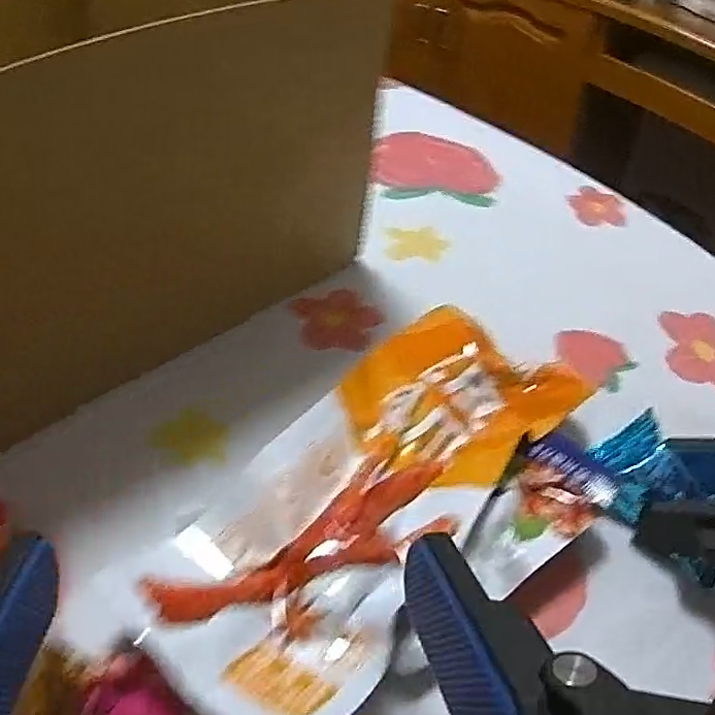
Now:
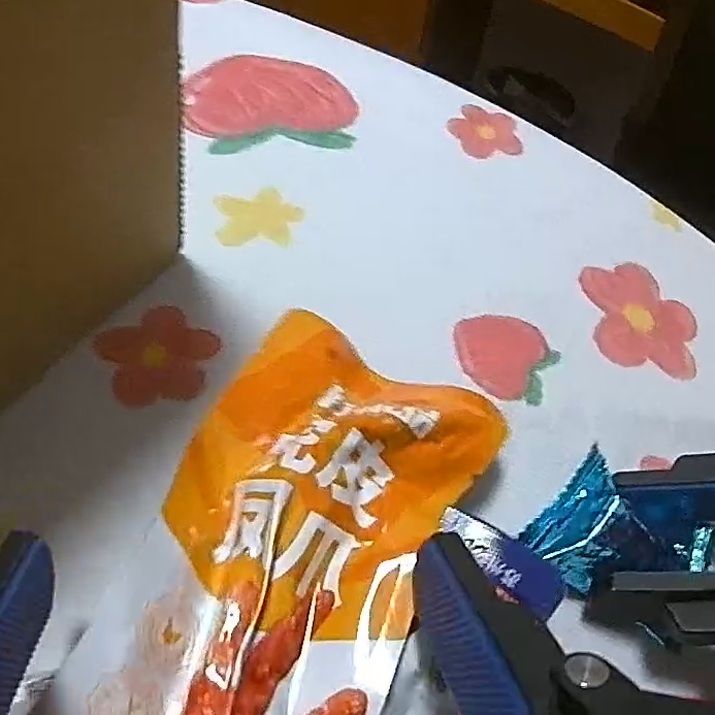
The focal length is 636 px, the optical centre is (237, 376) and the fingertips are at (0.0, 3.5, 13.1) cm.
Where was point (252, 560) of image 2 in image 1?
[392, 431]
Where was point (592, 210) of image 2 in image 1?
[677, 273]
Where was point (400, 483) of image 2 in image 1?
[506, 410]
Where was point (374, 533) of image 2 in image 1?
[482, 433]
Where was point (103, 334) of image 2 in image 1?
[296, 301]
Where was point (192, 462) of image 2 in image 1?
[358, 377]
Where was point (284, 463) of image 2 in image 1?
[424, 380]
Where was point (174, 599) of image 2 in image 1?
[332, 445]
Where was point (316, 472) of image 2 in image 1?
[444, 382]
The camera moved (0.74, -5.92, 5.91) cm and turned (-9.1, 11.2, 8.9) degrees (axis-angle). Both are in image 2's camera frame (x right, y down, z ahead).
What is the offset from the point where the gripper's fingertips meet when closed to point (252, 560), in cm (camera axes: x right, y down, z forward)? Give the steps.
Same point in image 1: (392, 431)
Lens distortion: small
Without the rotation = (392, 431) rotated by (9.1, -11.2, -8.9) degrees = (264, 315)
Shift in y = 315 - 560 = -245 px
Pixels from centre = 315 - 376 = -61 px
Depth = (focal length * move down - pixels from centre * move ahead) / shift = (636 * (-5.92) - (-61) * 5.91) / (-245) = (-3765.12 - (-360.51)) / (-245) = -3404.61 / (-245) = 13.9 cm
Right of the camera = (x - centre x) * depth / focal length = (252 - 237) * 13.9 / 636 = 0.3 cm
Down from the camera = (y - centre y) * depth / focal length = (560 - 376) * 13.9 / 636 = 4.0 cm
Offset = (right, down, depth) - fingertips = (0.3, 4.0, 13.9) - (0.0, 3.5, 13.1) = (0.3, 0.5, 0.8) cm
Would the fingertips close on that exact spot? maybe
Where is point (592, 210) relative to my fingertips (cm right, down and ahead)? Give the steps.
Same point in image 1: (677, 273)
Lens distortion: too large to triangulate
Depth ≈ 23.7 cm
Right of the camera ≈ 15.3 cm
Down from the camera ≈ -7.2 cm
Offset = (right, down, depth) - fingertips = (15.3, -7.2, 23.7) - (0.0, 3.5, 13.1) = (15.3, -10.7, 10.6) cm
Would the fingertips close on that exact spot? no
